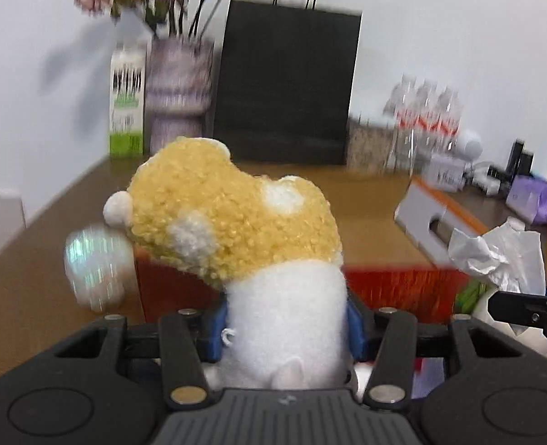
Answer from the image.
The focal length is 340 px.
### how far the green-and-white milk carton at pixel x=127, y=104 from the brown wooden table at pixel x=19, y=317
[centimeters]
50.4 centimeters

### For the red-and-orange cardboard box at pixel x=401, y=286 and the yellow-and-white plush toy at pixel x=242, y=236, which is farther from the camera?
the red-and-orange cardboard box

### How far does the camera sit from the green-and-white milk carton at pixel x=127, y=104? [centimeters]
60.8 centimeters

